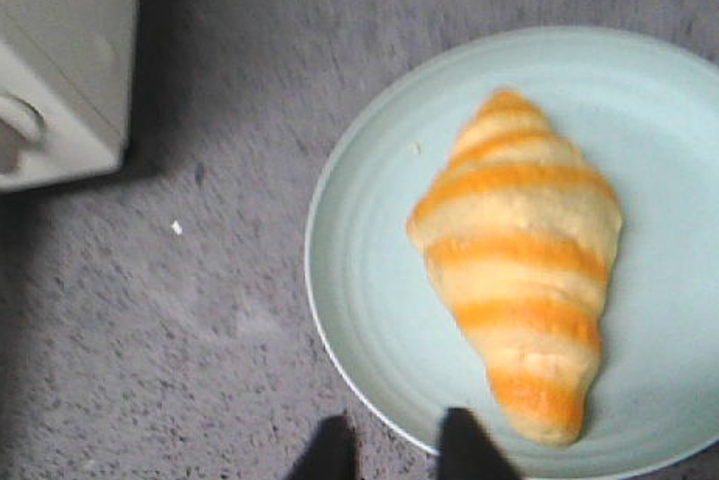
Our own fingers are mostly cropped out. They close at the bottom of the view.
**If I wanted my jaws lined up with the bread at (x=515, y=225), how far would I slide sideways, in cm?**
Right by 4 cm

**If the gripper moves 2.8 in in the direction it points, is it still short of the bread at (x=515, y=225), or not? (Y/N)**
Y

